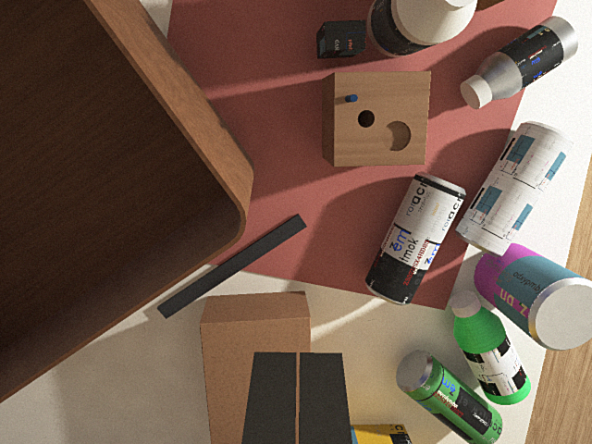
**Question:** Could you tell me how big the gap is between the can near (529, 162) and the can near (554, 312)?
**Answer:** ~0.6 centimeters

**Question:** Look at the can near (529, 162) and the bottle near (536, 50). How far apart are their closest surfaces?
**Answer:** ~3.0 centimeters

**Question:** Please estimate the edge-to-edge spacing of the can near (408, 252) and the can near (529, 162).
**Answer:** ~1.5 centimeters

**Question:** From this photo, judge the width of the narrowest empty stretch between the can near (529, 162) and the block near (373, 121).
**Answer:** ~8.9 centimeters

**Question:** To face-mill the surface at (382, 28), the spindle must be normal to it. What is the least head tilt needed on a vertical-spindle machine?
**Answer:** ~90 deg

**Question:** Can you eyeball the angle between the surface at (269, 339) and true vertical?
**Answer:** ~90 deg

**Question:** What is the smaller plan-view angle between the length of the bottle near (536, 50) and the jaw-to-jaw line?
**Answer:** ~33 deg

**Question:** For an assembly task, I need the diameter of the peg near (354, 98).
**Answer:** ~0.6 centimeters

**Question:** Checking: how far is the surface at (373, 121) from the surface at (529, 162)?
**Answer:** ~16.6 centimeters

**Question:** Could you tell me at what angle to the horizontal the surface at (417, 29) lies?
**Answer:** ~55 deg

